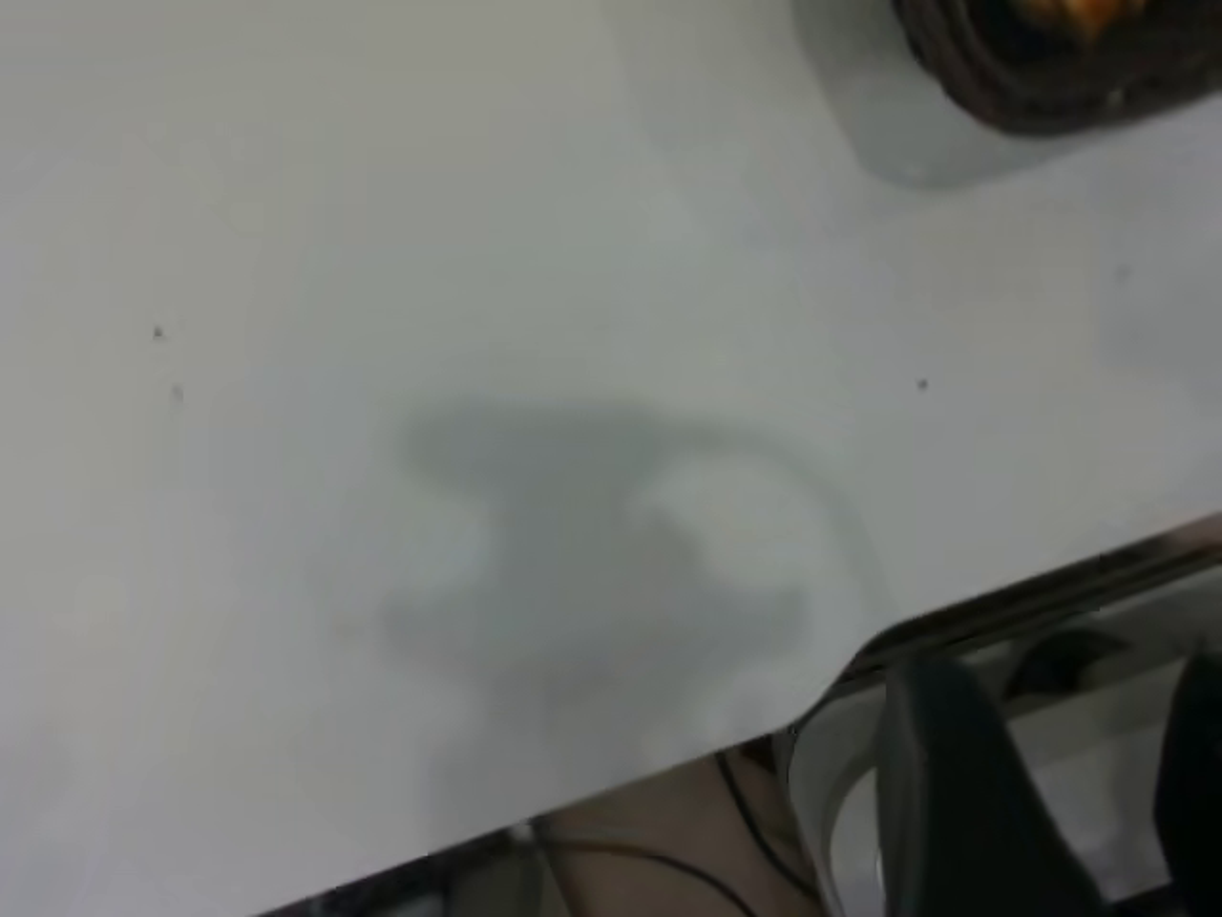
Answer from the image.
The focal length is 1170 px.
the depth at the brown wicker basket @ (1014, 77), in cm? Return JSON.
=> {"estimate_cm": 40.3}
